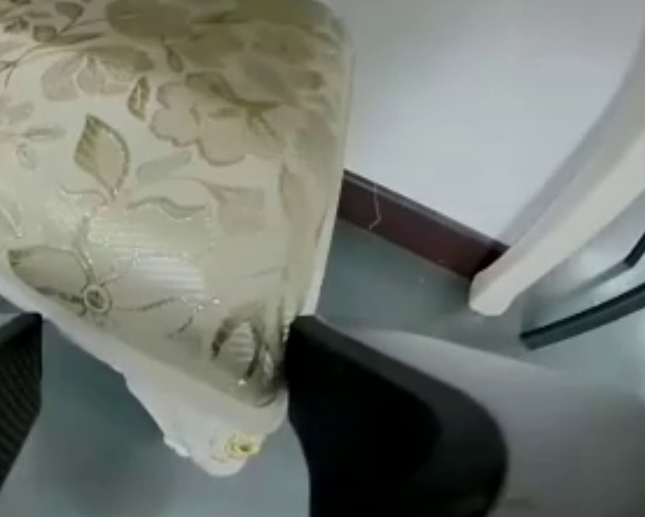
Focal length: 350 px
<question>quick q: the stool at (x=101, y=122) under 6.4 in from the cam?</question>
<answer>Yep</answer>
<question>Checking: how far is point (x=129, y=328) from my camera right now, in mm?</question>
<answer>93 mm</answer>
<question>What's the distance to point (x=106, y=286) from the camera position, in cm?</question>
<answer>8.8 cm</answer>
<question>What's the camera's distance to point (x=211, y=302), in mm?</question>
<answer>95 mm</answer>
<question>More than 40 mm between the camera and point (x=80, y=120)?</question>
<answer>Yep</answer>
